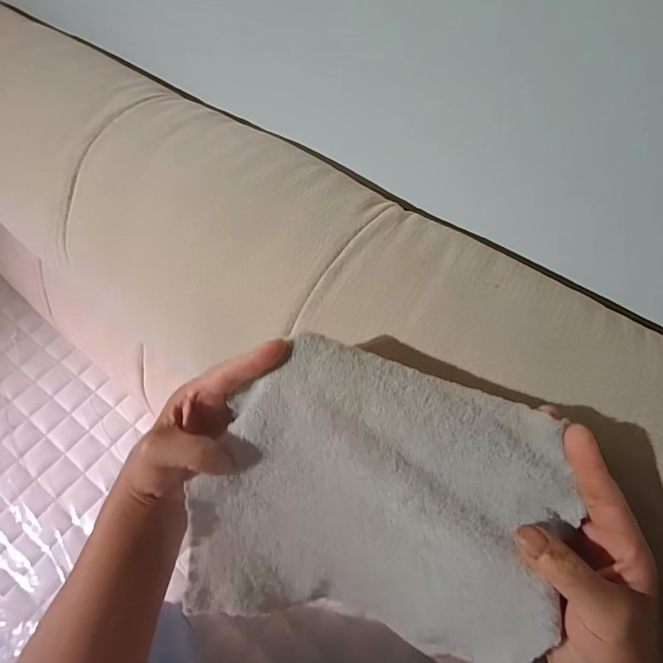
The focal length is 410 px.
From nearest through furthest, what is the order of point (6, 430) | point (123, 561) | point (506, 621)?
point (506, 621) < point (123, 561) < point (6, 430)

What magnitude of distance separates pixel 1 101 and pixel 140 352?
1.286 feet

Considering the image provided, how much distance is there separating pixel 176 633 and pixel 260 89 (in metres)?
1.57

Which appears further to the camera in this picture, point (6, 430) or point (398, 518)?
point (6, 430)

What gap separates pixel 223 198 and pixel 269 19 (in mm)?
1306

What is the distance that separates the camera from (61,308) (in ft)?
2.81

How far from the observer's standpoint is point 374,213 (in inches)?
14.99

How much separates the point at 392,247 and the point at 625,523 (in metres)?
0.25

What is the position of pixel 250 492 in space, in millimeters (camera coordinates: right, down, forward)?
(-57, 115, 296)

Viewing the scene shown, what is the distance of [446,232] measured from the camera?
1.233 feet

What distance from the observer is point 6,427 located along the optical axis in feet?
3.22

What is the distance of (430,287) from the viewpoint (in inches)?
13.04

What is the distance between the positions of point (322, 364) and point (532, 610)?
195mm

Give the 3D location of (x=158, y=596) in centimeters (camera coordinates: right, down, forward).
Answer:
(-13.0, 20.0, 31.5)

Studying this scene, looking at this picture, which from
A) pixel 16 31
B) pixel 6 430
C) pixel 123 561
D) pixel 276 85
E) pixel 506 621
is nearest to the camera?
pixel 506 621

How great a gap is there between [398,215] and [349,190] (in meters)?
0.06

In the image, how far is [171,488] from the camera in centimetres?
30.4

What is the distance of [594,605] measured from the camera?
22.0cm

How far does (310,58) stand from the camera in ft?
4.45

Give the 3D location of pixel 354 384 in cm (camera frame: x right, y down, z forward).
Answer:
(1.6, 3.6, 27.7)

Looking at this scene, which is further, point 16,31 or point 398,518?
point 16,31

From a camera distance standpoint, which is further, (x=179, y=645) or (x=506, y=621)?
(x=179, y=645)

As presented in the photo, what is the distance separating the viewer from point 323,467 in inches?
11.23
